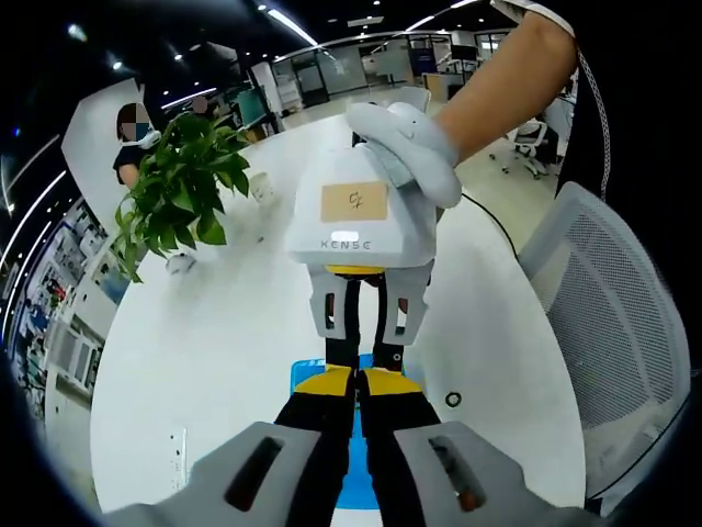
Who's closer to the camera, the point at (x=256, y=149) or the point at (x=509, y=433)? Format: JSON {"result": "point at (x=509, y=433)"}
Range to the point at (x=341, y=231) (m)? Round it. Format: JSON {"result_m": 0.08}
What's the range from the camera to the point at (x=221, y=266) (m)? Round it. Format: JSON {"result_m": 0.48}
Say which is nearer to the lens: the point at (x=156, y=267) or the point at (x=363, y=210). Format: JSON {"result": "point at (x=363, y=210)"}
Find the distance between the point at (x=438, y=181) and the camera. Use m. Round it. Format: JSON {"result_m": 0.08}
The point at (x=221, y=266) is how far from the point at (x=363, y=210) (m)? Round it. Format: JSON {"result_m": 0.51}
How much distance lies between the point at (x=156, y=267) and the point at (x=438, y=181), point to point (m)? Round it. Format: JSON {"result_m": 0.88}
